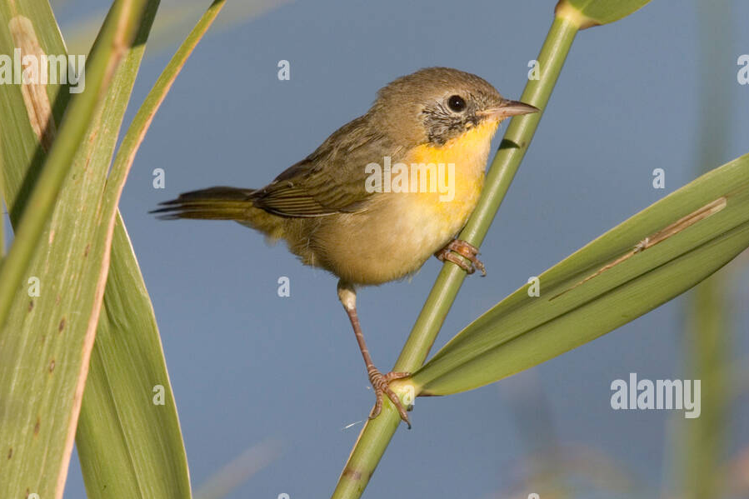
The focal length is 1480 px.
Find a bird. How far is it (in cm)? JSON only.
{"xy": [378, 191], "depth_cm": 43.0}
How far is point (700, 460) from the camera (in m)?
0.321
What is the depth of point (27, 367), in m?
0.257
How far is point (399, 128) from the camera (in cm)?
43.2
